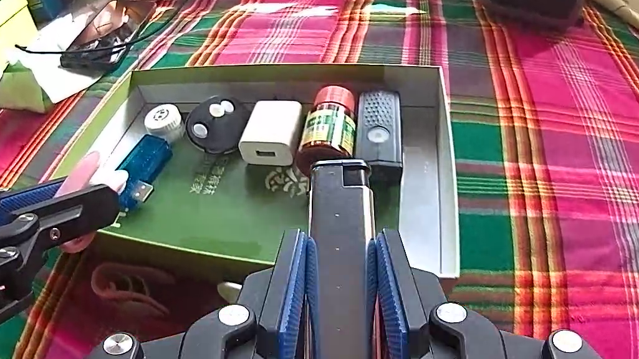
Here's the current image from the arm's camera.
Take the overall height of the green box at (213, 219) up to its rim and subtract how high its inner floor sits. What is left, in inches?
1.3 in
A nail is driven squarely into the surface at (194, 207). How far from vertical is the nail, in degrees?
0°
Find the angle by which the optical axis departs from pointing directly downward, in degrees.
40°
